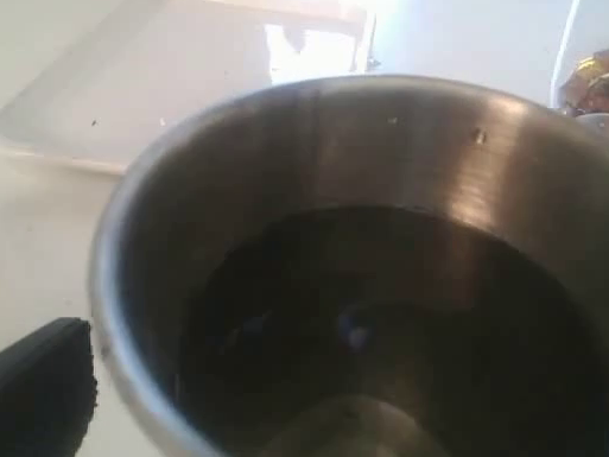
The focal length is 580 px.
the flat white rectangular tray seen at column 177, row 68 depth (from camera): 37.0 cm
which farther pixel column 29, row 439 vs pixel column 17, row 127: pixel column 17, row 127
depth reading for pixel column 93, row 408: 12.3 cm
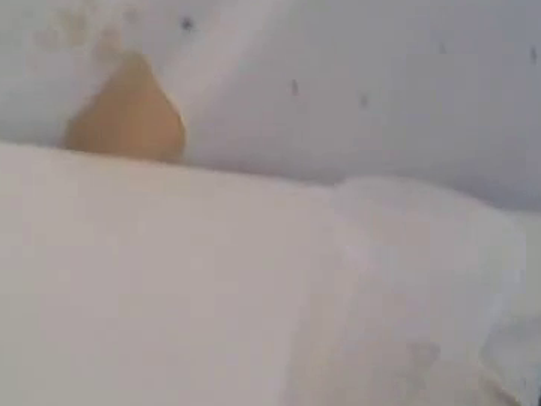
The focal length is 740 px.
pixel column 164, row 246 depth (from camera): 56.0 cm
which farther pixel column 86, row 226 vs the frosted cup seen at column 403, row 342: pixel column 86, row 226
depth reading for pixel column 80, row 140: 69.4 cm
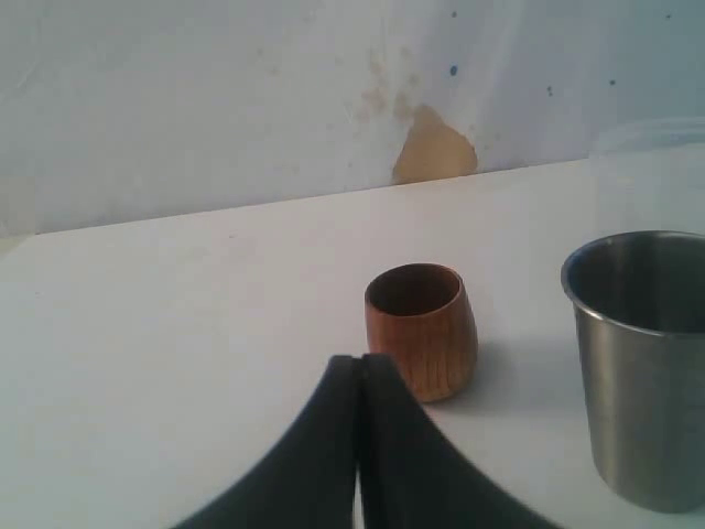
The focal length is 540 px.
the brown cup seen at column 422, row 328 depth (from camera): 32.2 cm
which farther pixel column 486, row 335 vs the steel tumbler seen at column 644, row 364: pixel column 486, row 335
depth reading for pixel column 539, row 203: 59.2 cm
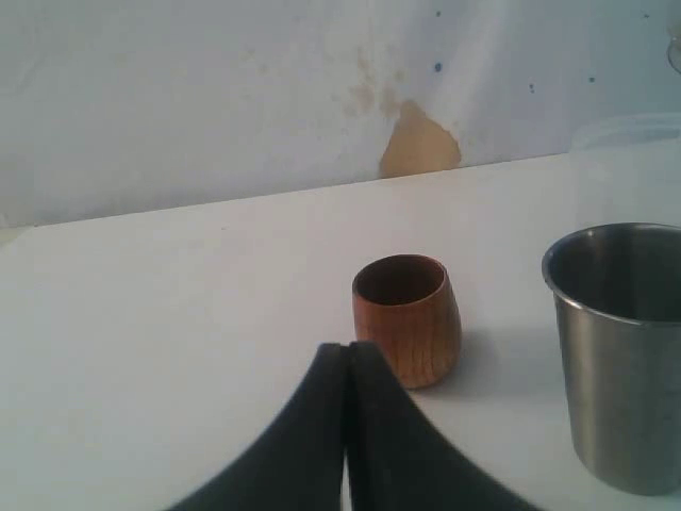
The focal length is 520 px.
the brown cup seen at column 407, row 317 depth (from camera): 32.2 cm
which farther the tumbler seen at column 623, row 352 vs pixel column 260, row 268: pixel column 260, row 268
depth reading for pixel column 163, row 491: 32.3 cm
